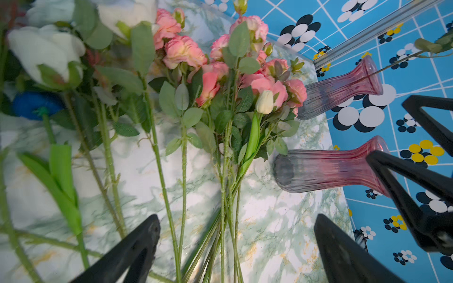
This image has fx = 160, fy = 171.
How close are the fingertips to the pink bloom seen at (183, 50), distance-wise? 25.6 cm
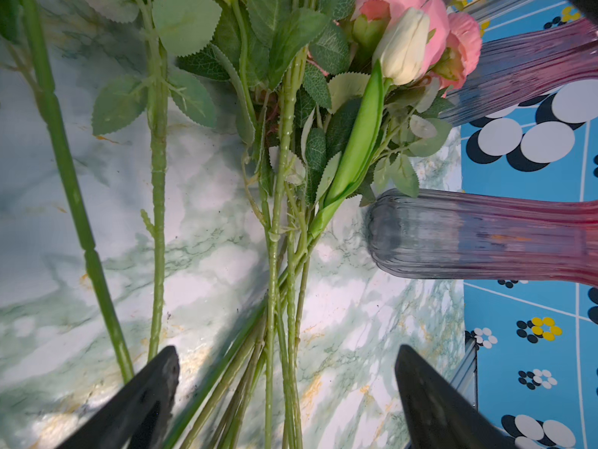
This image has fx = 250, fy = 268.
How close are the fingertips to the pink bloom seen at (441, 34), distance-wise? 26.6 cm
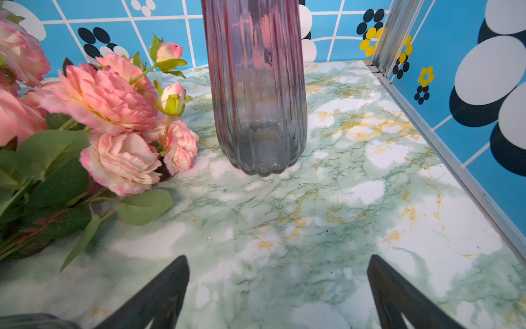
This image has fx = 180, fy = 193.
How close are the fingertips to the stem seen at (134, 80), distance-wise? 18.5 cm
